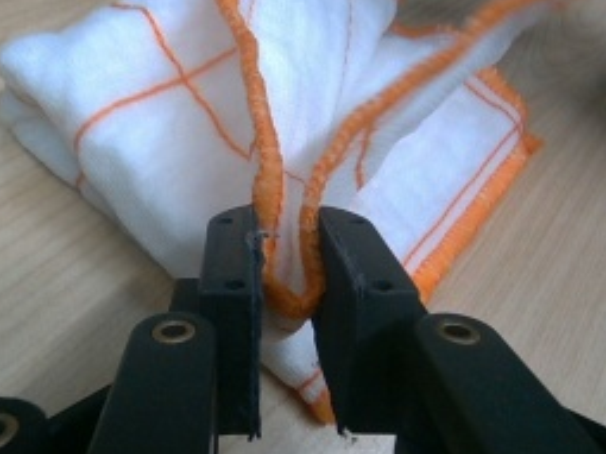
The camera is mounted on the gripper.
In this image, the depth of the white-orange cloth @ (210,117) is roughly 120 mm.
In the real scene, the white-orange cloth @ (210,117) and the surface at (443,391) are separated by 82 mm, point to point.
From the look of it, the surface at (146,174) is 103 mm from the camera.
The estimated distance from the surface at (395,324) to the surface at (146,174) is 58 mm.
Comparing how far the surface at (276,395) and the surface at (443,391) are from the camera, the farther is the surface at (276,395).
The surface at (124,91) lies at roughly 107 mm from the camera.
Measured from the camera, the farther of the surface at (395,324) and the surface at (93,364) is the surface at (93,364).
